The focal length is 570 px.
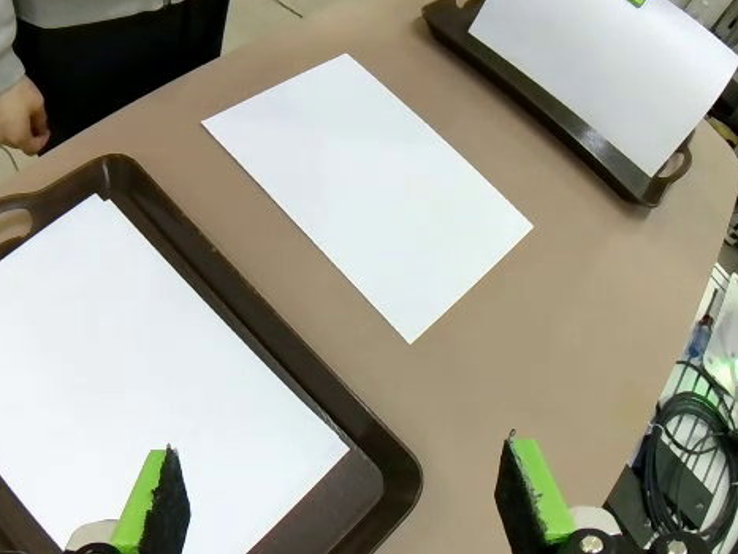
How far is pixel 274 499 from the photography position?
0.395m

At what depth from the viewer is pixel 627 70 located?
0.606m

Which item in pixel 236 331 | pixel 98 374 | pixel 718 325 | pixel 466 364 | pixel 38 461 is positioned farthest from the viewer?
pixel 718 325

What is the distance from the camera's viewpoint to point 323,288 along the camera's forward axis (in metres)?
0.493

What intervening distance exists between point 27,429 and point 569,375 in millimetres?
475

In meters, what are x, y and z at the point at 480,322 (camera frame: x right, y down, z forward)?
(0.104, 0.042, 0.524)

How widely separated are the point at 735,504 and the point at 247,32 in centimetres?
204.4

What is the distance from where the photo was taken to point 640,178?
2.282 ft

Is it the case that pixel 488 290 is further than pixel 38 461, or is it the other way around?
pixel 488 290

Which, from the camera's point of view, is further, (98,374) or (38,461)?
(98,374)

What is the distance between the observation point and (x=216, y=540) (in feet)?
1.208

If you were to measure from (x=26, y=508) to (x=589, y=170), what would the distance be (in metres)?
0.689

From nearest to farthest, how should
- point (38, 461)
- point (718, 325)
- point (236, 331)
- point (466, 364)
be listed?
point (38, 461), point (236, 331), point (466, 364), point (718, 325)

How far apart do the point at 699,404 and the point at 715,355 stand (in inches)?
3.94

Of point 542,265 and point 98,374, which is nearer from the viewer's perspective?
point 98,374

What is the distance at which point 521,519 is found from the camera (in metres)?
0.114

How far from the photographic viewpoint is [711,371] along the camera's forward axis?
0.769 m

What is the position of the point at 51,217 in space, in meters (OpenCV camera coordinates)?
(-0.272, -0.052, 0.438)

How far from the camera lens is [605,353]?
1.810ft

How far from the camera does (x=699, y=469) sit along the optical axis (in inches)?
27.15

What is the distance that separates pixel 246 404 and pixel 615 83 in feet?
1.801

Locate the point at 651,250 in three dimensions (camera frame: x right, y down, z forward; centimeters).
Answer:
(34.7, -3.2, 64.3)

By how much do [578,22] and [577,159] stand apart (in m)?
0.169
